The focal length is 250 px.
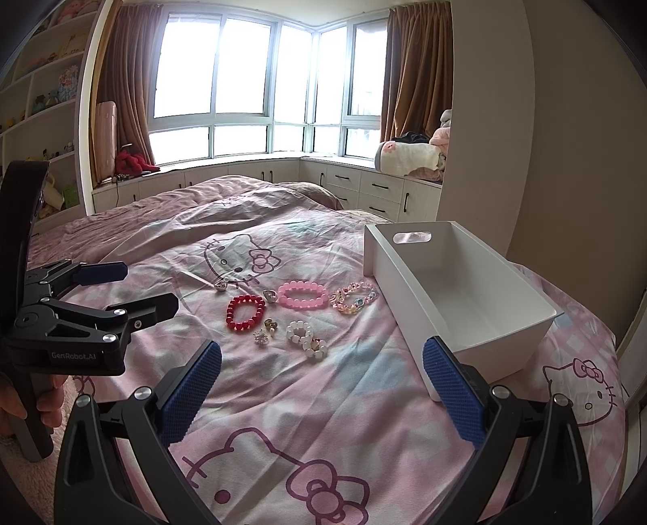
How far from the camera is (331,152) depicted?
2.629 m

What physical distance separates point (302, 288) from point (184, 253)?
0.829ft

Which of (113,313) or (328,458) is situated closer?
(113,313)

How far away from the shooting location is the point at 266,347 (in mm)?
295

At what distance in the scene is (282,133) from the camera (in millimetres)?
2540

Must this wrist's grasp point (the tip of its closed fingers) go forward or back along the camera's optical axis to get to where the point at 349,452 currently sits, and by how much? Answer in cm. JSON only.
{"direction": "forward", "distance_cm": 4.7}

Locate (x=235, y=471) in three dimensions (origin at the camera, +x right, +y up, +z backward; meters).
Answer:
(-0.075, -0.174, -0.149)

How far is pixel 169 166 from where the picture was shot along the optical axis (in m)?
1.674

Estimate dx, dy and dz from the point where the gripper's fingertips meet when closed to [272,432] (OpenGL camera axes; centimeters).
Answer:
(-4.8, -11.6, -6.3)

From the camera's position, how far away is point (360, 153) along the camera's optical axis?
2.356 meters

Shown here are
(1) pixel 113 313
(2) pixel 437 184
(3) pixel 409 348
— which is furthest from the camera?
(2) pixel 437 184

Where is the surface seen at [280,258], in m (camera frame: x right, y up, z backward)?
(-0.083, 0.020, -0.477)

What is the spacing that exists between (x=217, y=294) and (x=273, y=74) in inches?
107.19

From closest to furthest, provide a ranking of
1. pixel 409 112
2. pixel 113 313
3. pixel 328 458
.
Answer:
pixel 113 313
pixel 328 458
pixel 409 112

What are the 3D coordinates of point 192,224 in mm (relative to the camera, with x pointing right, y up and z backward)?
(-312, 105, -528)

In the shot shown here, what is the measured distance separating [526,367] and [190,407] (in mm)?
380

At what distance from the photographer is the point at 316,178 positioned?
6.671 feet

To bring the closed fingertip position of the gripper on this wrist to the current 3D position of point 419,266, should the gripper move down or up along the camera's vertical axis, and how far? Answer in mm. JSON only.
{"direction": "up", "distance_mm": 41}

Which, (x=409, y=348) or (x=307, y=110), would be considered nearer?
(x=409, y=348)

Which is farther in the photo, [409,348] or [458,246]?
[458,246]

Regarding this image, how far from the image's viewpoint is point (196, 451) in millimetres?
158

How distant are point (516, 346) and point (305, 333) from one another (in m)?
0.260

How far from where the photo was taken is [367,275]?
461 mm

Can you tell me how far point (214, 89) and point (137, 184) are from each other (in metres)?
1.253

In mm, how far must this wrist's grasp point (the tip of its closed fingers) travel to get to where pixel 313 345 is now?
183

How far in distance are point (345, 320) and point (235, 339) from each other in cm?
15.3

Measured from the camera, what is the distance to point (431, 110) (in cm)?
147.2
